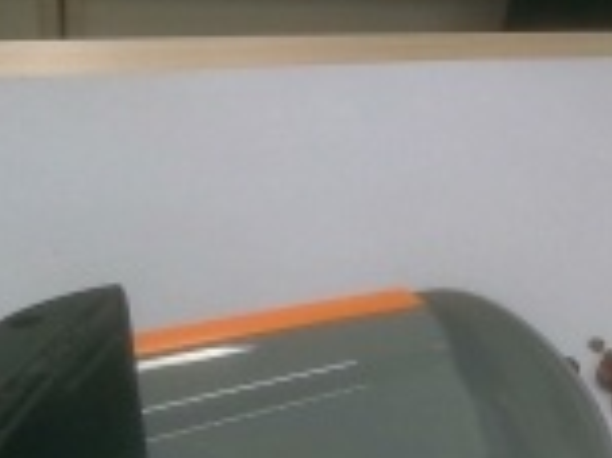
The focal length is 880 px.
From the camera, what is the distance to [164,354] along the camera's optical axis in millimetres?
243

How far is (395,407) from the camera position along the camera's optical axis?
236mm

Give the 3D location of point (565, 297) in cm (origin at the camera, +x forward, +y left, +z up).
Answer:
(29.7, -9.1, -2.4)

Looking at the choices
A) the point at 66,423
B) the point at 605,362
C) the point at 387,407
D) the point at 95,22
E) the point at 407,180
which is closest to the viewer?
the point at 66,423

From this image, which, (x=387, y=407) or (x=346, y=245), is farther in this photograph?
(x=346, y=245)

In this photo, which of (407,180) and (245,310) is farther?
(407,180)

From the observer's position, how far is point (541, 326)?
0.279m

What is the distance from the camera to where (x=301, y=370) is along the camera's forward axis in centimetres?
24.5

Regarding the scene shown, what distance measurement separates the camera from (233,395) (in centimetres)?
23.4

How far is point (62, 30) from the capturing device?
1.495 metres

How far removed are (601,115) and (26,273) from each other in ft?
1.010

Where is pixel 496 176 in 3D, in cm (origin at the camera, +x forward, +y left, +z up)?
(37.5, -8.3, 2.3)

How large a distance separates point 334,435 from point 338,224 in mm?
112

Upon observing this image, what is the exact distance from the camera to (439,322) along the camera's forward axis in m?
0.264

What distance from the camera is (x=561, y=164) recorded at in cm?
39.5

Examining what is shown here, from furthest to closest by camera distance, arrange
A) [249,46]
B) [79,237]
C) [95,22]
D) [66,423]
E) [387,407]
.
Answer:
[95,22], [249,46], [79,237], [387,407], [66,423]

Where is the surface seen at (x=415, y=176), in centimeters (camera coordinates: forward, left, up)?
(36.6, -4.6, 2.2)

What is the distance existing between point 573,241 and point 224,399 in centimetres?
16.5

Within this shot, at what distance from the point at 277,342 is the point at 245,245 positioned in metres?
0.061

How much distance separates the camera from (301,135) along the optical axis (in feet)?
1.270

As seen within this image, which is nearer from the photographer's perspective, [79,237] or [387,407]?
[387,407]

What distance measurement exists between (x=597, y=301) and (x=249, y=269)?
0.393 feet

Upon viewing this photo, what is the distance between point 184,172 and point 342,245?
2.83 inches
